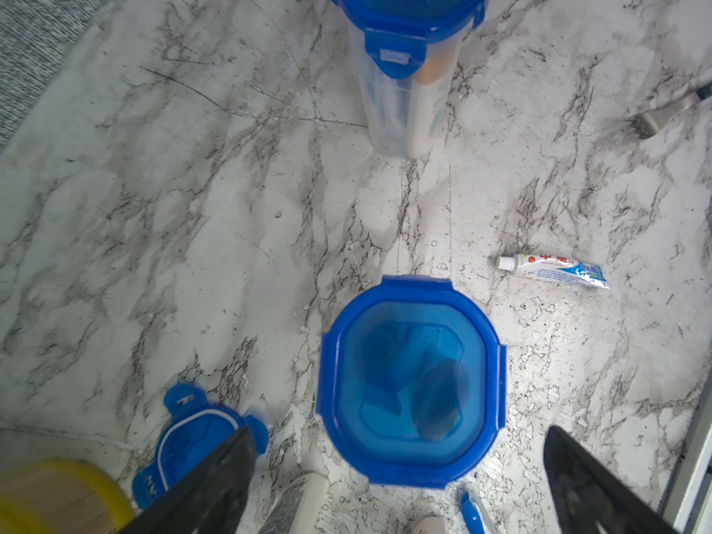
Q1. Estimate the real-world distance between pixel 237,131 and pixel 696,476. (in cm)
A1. 50.5

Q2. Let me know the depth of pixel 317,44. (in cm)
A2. 30.7

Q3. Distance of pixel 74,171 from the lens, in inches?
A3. 12.3

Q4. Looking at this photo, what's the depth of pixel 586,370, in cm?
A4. 24.2

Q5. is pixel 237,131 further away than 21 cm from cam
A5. Yes.

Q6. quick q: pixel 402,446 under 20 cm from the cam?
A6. Yes.

